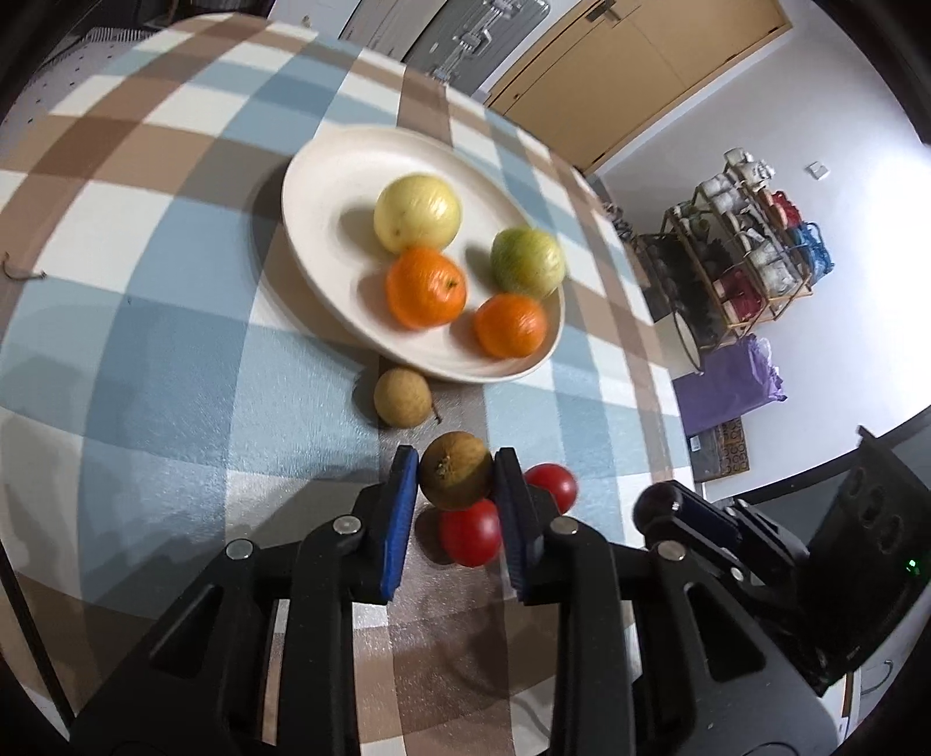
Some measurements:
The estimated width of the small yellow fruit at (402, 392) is 2.4 cm.
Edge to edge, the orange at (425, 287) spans 4.0 cm.
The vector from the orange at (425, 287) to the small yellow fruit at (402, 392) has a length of 5.0 cm.
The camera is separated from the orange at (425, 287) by 16.2 cm.
